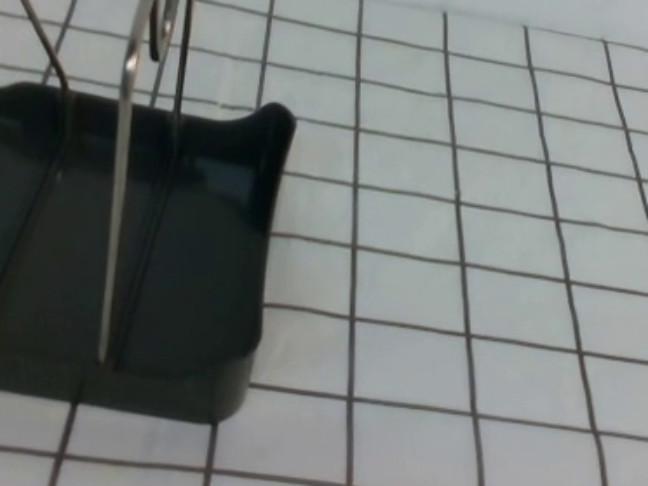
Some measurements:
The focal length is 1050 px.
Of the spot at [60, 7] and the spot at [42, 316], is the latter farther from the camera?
no
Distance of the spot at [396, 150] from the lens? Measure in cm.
50.0
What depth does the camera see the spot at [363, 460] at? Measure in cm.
37.8
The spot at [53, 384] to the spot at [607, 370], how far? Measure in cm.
21.7
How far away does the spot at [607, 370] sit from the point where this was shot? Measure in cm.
42.9
